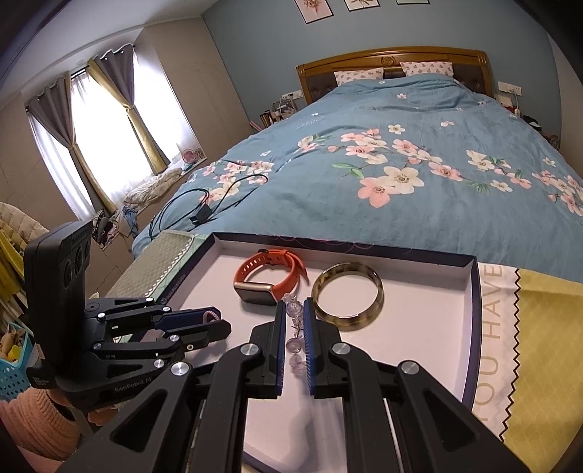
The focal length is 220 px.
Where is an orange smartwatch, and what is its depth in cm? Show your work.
Location: (254, 293)
Endpoints: (240, 298), (296, 255)
Span in pixels = √((296 - 240)² + (298 - 255)²) = 71 px
Actual span ≈ 6.9 cm
Depth = focal length × actual span / span in pixels = 220 × 6.9 / 71 = 21.4 cm
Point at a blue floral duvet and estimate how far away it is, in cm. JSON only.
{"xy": [415, 161], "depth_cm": 43.9}
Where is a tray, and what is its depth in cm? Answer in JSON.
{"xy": [430, 319], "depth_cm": 14.6}
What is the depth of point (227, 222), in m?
0.51
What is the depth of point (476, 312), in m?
0.11
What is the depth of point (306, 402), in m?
0.14
